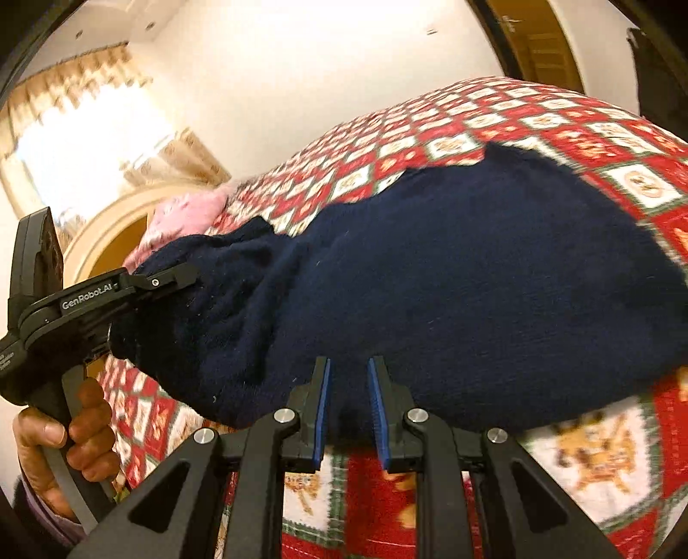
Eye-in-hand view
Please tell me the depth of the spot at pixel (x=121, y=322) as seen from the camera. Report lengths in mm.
135 mm
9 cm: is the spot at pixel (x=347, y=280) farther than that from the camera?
yes
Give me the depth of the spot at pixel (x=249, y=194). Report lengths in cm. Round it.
110 cm
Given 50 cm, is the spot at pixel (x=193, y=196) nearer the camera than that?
no
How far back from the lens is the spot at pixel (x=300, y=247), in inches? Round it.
11 in
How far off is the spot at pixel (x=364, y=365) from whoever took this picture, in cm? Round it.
15 cm
